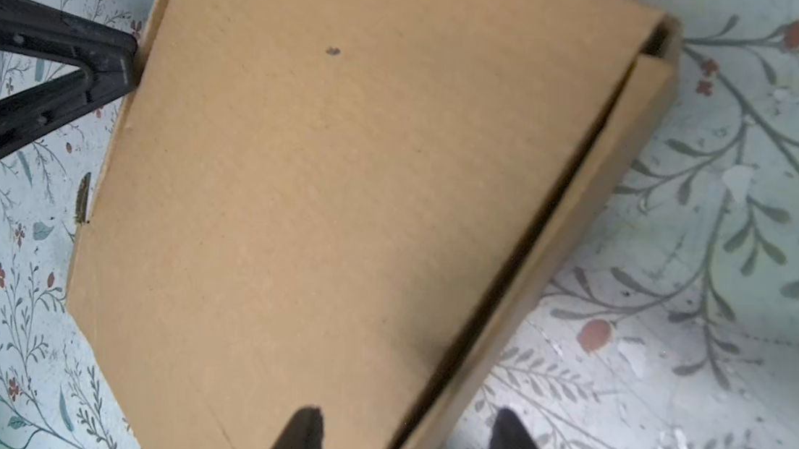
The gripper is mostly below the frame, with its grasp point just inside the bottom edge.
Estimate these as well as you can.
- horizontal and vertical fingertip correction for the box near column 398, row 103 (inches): 0.1 to the left / 1.9 up
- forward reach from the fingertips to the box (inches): 1.8
